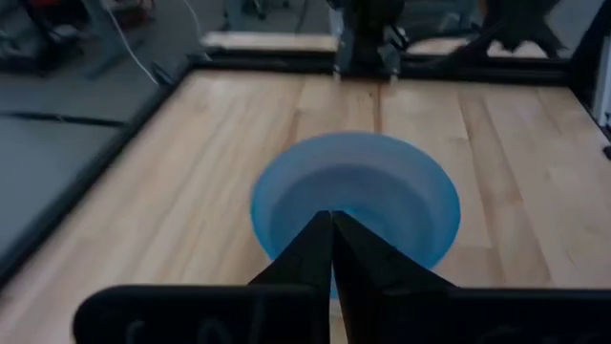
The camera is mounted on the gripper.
Input: Out of the blue bowl at (355, 201) and point (582, 31), which one is the farther away?
Output: point (582, 31)
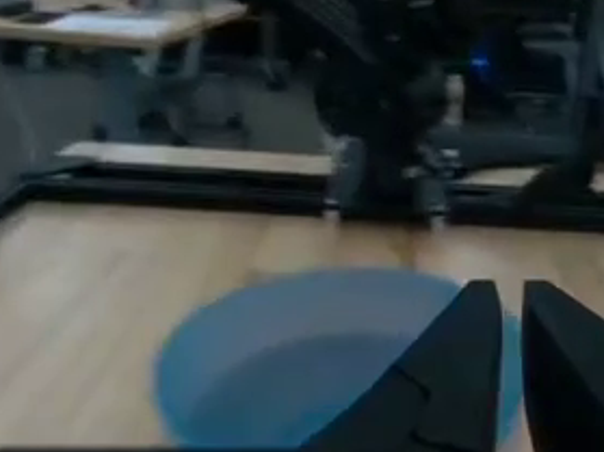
Input: Out of point (182, 61) and the blue bowl at (302, 370), which one is the farther away?
Output: point (182, 61)
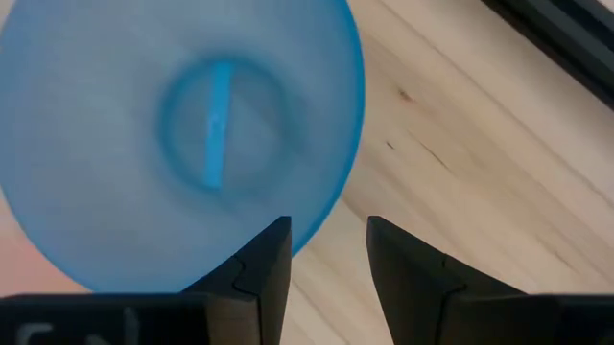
Input: Out of the blue bowl at (173, 125) and point (398, 283), which one is the farther away?
Output: blue bowl at (173, 125)
